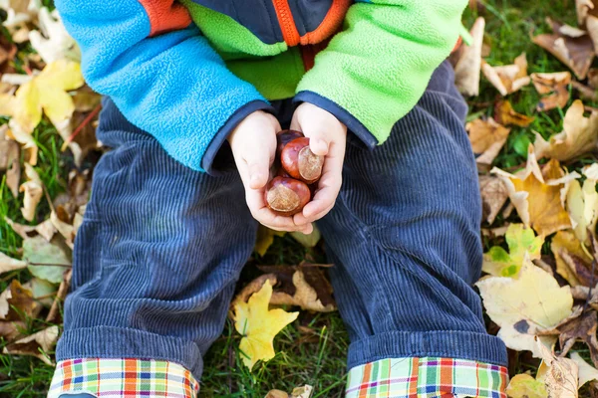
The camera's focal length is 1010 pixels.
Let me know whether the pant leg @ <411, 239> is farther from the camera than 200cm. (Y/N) N
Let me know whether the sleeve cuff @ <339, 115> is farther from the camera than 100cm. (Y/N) N
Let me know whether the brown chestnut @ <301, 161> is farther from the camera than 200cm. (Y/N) N
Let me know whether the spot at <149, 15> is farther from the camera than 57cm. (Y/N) Y
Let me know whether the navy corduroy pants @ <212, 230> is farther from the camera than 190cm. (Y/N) N
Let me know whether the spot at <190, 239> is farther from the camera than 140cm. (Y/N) N
